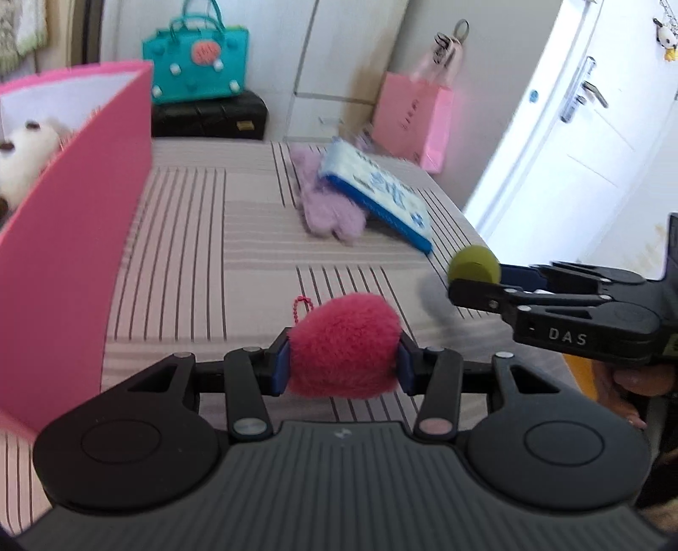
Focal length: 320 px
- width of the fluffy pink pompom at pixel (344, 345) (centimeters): 5
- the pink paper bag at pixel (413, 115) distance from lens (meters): 0.88
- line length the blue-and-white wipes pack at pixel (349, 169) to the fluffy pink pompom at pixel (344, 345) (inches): 7
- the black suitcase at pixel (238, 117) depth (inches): 31
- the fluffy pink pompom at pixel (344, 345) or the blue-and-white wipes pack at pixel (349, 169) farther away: blue-and-white wipes pack
